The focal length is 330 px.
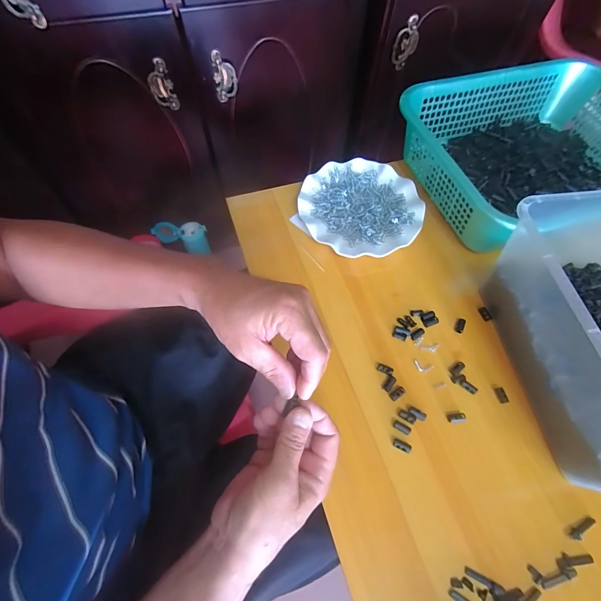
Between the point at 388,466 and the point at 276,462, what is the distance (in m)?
0.151

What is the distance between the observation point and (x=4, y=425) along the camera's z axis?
261 millimetres

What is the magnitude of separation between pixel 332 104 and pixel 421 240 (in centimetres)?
42.6

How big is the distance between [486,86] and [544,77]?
0.120 m

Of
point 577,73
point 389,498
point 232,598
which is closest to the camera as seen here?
point 232,598

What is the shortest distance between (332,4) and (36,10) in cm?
44.8

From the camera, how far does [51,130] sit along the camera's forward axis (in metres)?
0.605

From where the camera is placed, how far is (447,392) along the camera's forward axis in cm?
38.4

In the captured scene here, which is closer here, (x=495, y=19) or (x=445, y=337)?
(x=445, y=337)

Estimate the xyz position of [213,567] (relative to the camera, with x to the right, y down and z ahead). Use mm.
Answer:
(-64, 195, 242)

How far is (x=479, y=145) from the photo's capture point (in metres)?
0.573

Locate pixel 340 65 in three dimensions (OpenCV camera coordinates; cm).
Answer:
(8.0, -47.1, 65.4)

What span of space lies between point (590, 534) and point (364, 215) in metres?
0.438

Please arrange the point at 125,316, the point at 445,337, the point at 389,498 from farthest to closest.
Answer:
1. the point at 125,316
2. the point at 445,337
3. the point at 389,498

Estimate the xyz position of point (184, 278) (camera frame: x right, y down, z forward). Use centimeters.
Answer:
(-9.9, -1.8, 27.8)

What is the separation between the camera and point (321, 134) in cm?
77.5

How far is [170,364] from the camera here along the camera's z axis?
44.5 centimetres

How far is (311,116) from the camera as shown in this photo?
2.428 feet

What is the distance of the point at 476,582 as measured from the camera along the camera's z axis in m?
0.305

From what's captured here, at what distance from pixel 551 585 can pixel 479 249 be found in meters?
0.380

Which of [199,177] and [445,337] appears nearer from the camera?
[445,337]

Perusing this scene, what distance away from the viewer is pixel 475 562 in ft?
1.028

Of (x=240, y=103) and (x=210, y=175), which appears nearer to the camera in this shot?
(x=240, y=103)
